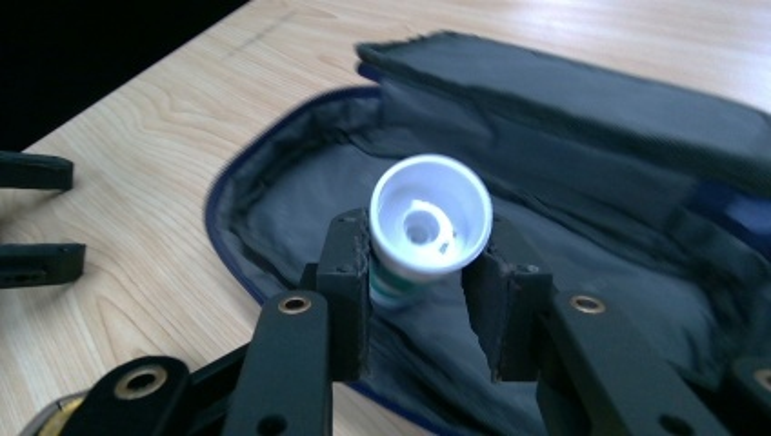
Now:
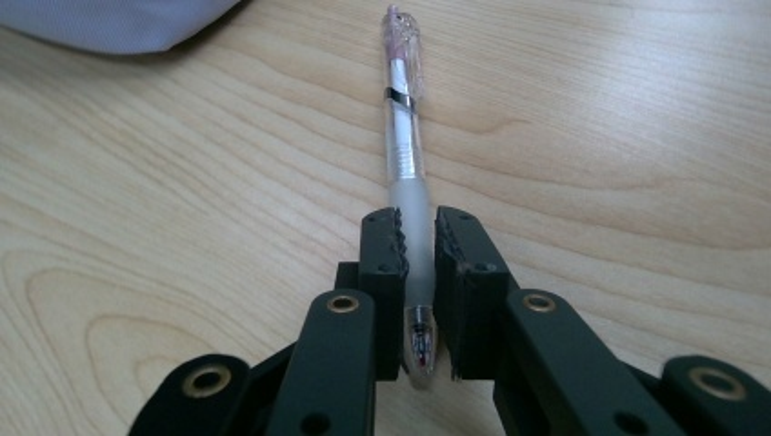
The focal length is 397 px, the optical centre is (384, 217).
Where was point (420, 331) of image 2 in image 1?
moved
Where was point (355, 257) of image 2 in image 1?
on the gripper
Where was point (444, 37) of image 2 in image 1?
out of view
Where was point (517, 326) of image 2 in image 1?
on the gripper
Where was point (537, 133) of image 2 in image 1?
out of view
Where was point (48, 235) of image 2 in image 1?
out of view
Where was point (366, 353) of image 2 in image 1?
on the gripper
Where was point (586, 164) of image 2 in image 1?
out of view
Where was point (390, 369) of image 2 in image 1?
on the gripper
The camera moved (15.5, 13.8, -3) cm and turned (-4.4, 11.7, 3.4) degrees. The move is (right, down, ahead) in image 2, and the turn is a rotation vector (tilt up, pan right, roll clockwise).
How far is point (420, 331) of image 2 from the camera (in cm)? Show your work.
Same point in image 1: it moved, so can't triangulate
Depth ≈ 8.3 cm
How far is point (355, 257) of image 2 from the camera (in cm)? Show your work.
Same point in image 1: it moves with the camera, so can't triangulate
Depth ≈ 11.7 cm
